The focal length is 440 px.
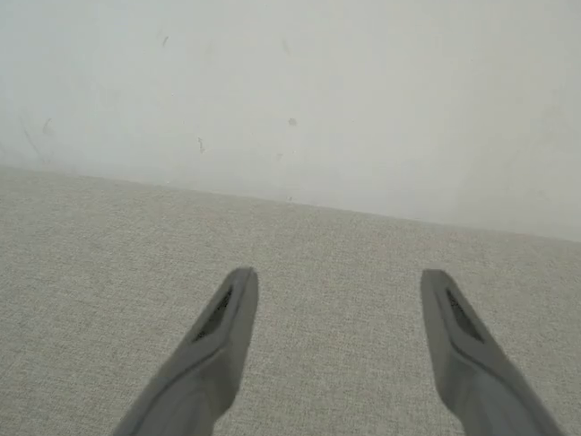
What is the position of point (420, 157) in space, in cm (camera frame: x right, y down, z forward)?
(16.1, -7.5, 53.4)

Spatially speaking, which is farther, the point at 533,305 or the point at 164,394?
the point at 533,305

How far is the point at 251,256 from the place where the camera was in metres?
0.37

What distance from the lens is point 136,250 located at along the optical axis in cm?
37.2

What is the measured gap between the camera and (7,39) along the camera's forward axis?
1.945 feet

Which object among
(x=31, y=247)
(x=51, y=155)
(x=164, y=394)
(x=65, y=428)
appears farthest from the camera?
(x=51, y=155)

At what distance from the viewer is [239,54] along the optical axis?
52.4 cm

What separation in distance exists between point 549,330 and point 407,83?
12.03 inches

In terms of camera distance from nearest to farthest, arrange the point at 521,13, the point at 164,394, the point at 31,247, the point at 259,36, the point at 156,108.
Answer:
the point at 164,394 → the point at 31,247 → the point at 521,13 → the point at 259,36 → the point at 156,108

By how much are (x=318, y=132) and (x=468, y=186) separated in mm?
201

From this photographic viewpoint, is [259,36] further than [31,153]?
No

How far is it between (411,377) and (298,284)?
11.1 centimetres

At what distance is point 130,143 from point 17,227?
0.26 meters

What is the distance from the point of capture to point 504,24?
1.418ft

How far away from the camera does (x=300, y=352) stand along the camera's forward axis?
0.28m

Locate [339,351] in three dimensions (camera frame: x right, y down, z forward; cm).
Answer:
(3.1, 8.6, 28.1)

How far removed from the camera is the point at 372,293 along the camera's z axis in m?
0.33

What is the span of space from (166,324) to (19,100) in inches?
19.79

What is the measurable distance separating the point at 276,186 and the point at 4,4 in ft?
1.29

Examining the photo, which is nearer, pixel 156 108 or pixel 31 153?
pixel 156 108

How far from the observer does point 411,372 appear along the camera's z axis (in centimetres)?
26.9

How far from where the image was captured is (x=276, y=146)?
578 millimetres

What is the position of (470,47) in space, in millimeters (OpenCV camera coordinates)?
(191, -182, 453)
